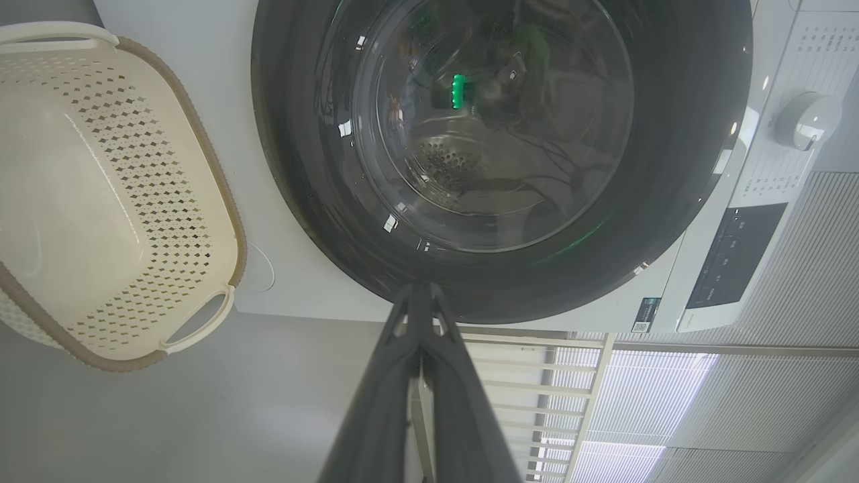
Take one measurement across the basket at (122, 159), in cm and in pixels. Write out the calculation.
True size ~ 30.1 cm
Opposite edges: (122, 38), (122, 370)
Size in pixels = 370 - 38 = 332 px
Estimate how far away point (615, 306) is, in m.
0.432
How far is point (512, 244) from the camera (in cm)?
39.0
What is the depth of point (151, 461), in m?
0.421
